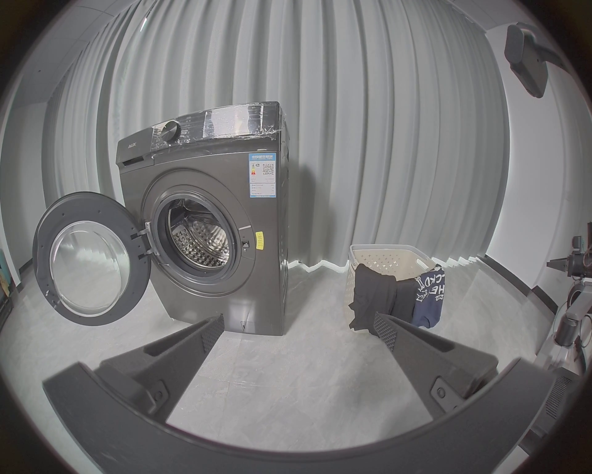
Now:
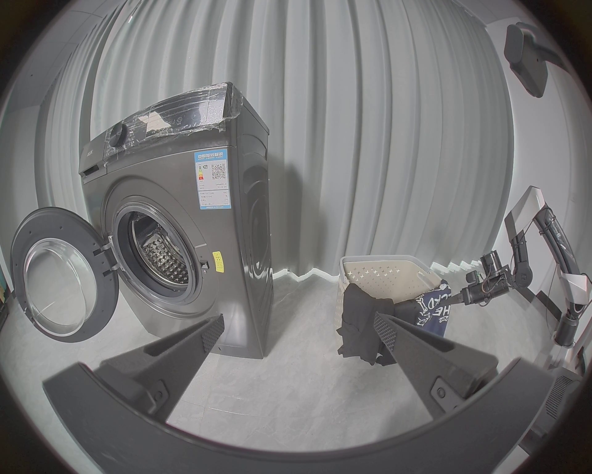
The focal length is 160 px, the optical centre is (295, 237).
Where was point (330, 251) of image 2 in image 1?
[338, 243]
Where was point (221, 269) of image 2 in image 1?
[261, 247]
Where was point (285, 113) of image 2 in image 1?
[300, 119]
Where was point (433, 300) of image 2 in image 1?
[429, 279]
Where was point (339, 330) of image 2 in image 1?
[351, 305]
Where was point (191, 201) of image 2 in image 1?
[242, 190]
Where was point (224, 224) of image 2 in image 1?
[270, 209]
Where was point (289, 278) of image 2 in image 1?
[301, 268]
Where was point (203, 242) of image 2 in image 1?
[248, 224]
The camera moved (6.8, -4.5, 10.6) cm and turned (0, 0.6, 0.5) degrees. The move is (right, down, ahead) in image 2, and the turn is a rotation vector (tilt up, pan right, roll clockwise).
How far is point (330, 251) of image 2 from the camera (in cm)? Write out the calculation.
Same point in image 1: (338, 243)
Lens distortion: small
With the camera's turn undone = (338, 243) rotated by (0, -0.6, -0.5) degrees = (336, 243)
Parallax in y = 243 - 251 = -8 px, too small to triangulate
Depth ~ 99.6 cm
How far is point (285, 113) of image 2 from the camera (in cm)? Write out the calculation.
Same point in image 1: (300, 119)
Lens distortion: too large to triangulate
Depth ~ 71.3 cm
